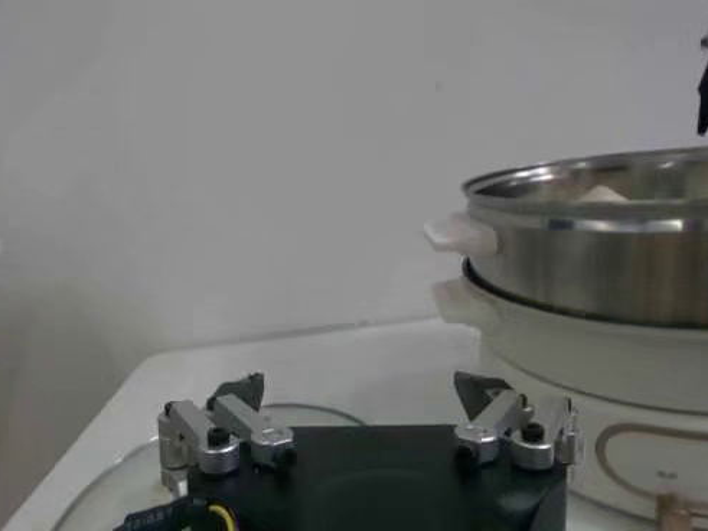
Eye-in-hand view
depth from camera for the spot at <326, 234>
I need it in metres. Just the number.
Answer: 0.674
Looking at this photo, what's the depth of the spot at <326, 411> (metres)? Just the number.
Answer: 0.489
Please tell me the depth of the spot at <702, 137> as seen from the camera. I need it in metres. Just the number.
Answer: 0.680
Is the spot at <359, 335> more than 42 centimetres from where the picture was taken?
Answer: Yes.
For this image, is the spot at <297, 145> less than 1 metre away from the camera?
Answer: Yes.
